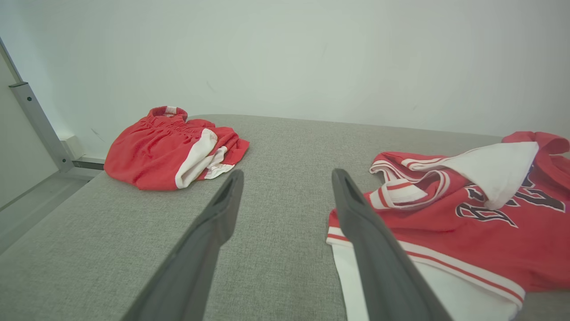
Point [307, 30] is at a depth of 54cm.
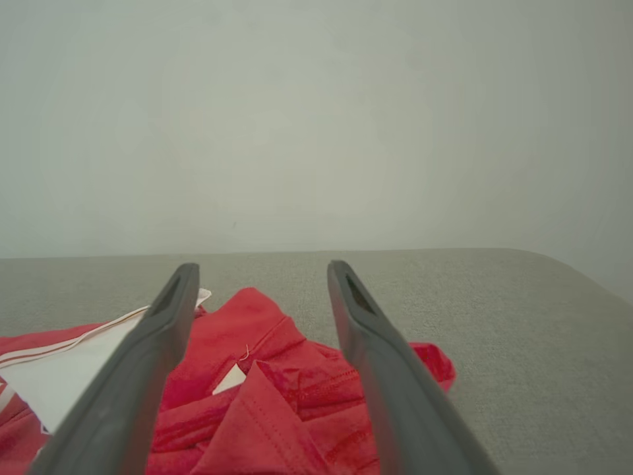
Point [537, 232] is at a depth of 65cm.
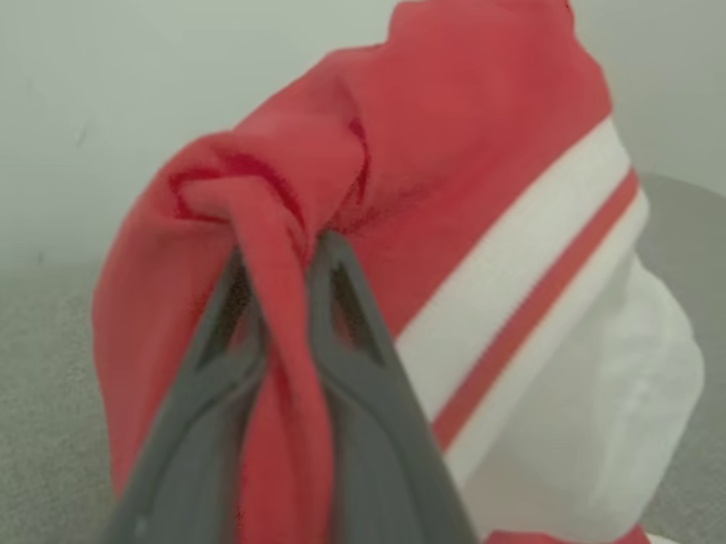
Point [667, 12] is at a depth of 72cm.
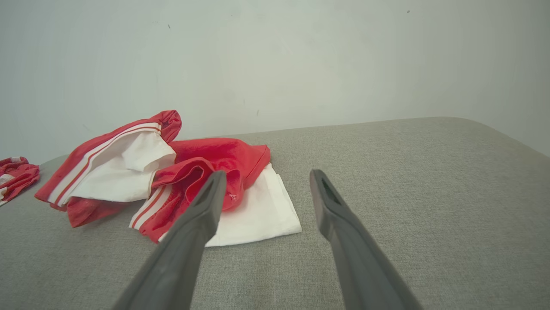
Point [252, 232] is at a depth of 22cm.
